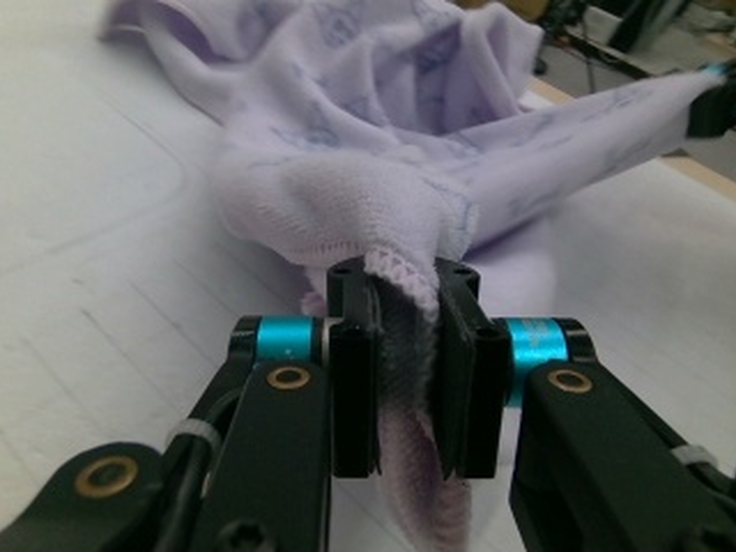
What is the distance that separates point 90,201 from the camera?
0.206 m

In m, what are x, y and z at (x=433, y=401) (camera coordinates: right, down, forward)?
(0.012, 0.023, 0.092)

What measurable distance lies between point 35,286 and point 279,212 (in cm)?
9.2

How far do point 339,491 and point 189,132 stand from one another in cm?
19.8

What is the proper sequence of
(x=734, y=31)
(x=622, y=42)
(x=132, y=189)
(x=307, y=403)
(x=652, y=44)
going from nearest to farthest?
1. (x=307, y=403)
2. (x=132, y=189)
3. (x=622, y=42)
4. (x=652, y=44)
5. (x=734, y=31)

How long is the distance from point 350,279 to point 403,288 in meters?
0.011

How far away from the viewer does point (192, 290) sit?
0.616 ft

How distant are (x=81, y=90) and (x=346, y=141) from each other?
0.158 meters

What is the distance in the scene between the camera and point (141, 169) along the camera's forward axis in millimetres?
229

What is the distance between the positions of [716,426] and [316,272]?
18.6cm

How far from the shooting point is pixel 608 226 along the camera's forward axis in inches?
12.32

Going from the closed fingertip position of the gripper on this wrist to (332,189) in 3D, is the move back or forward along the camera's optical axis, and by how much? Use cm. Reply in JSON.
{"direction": "forward", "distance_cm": 2.8}

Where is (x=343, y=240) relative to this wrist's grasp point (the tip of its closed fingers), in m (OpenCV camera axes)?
(-0.012, -0.017, 0.022)

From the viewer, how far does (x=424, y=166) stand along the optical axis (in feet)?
0.694

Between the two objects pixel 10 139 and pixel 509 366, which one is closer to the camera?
pixel 509 366

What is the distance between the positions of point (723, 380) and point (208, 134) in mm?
282

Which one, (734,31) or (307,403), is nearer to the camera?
(307,403)

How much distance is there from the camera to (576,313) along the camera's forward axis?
24.3 cm

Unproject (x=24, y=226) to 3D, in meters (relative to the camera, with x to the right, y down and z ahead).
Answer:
(-0.133, -0.019, 0.187)

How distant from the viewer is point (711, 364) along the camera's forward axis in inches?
9.64

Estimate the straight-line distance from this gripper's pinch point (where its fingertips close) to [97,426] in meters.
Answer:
0.097

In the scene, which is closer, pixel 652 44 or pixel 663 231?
pixel 663 231

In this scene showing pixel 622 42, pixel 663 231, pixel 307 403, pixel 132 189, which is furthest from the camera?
pixel 622 42

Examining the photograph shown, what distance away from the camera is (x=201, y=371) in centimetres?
16.5

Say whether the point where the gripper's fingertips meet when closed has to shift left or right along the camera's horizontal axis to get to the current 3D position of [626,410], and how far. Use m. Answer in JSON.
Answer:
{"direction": "right", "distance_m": 0.028}

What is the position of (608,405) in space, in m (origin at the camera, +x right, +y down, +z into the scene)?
(0.032, 0.017, 0.067)

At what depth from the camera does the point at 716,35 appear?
3.873m
